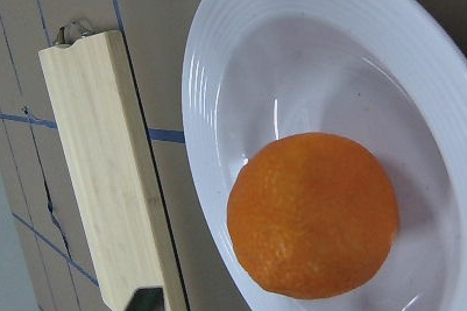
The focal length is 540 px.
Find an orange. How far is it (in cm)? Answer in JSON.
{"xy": [312, 203], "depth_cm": 20.9}
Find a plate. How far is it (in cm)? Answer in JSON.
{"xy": [304, 42], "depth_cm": 24.9}
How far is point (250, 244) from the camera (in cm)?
22.0
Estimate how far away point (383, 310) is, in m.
0.26
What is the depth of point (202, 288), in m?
0.46
